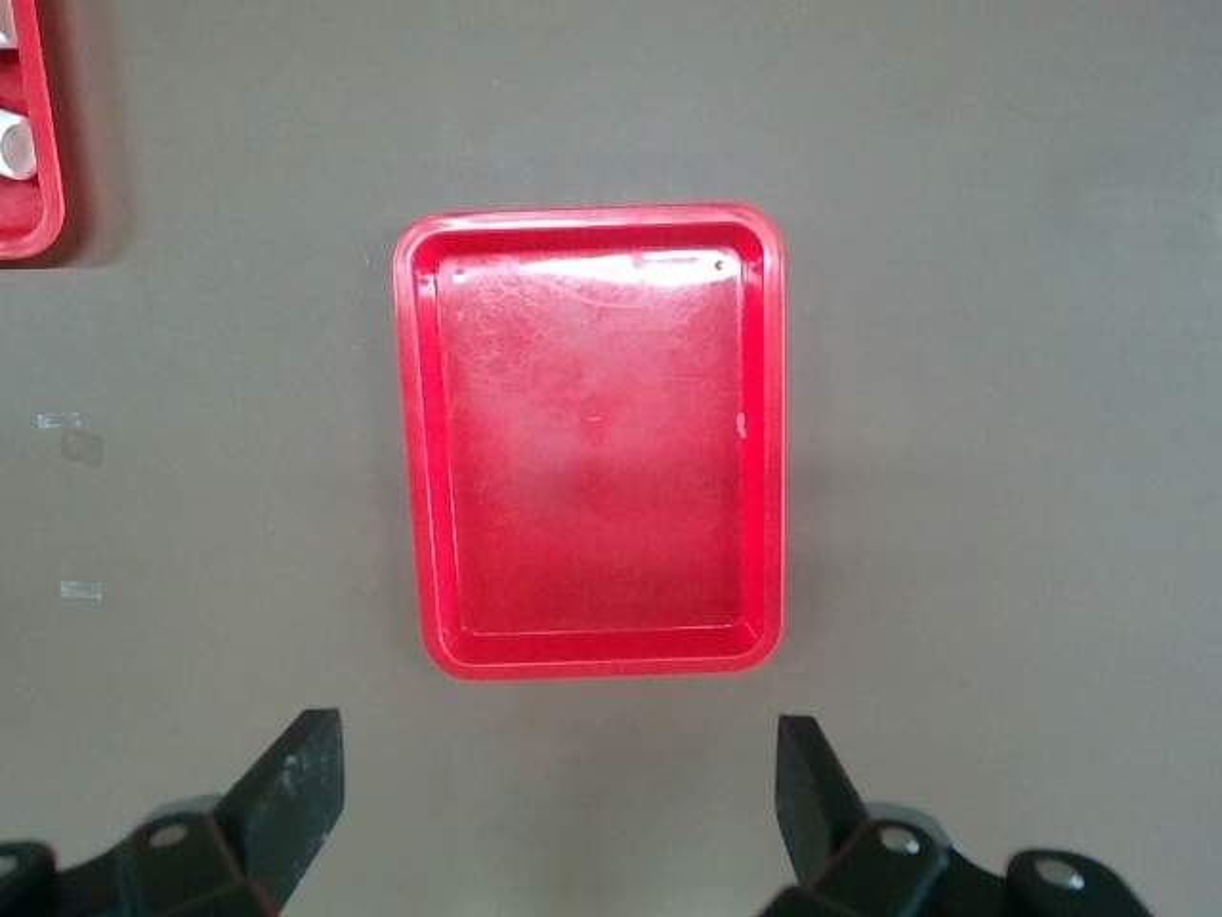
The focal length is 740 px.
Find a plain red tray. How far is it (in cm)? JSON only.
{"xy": [592, 354], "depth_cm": 53.6}
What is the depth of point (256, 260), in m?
0.527
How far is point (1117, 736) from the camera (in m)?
0.586
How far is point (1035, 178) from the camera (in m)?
0.516
